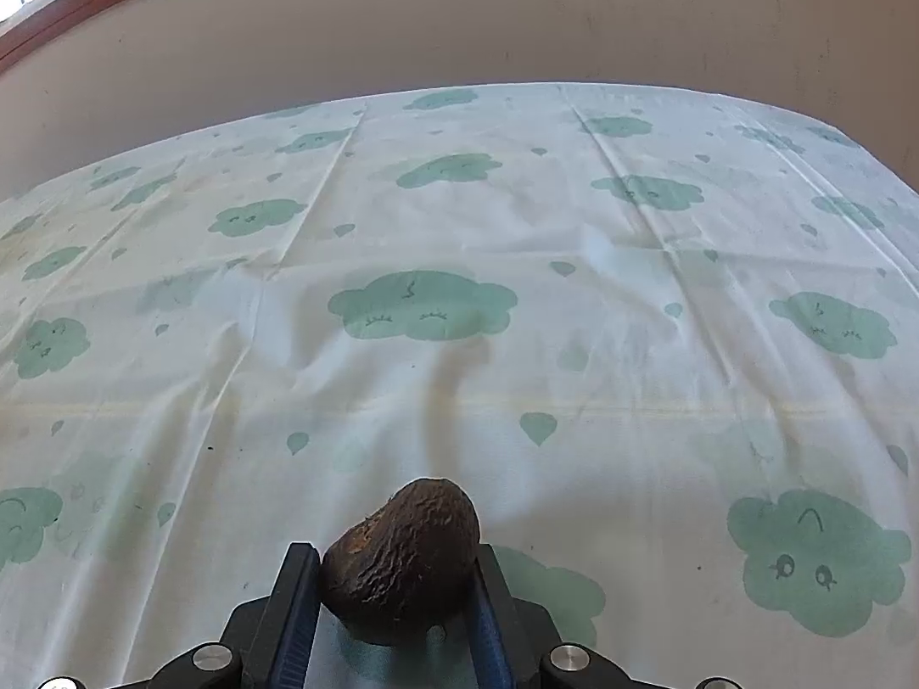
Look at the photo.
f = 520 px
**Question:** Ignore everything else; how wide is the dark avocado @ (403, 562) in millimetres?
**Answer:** 36

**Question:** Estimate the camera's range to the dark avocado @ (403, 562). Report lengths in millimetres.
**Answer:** 99

